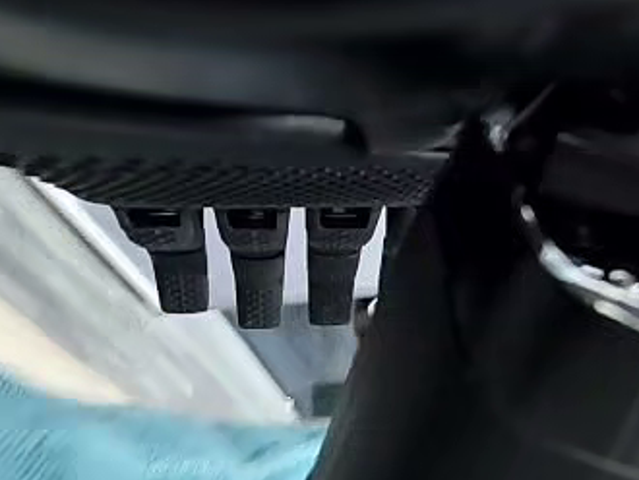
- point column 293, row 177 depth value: 8.0 centimeters
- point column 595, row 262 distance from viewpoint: 6.9 centimeters
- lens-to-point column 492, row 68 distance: 5.9 centimeters
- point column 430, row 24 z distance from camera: 5.3 centimeters
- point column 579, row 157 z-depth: 6.2 centimeters
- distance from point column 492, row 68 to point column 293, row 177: 3.1 centimeters
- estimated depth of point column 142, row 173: 8.1 centimeters
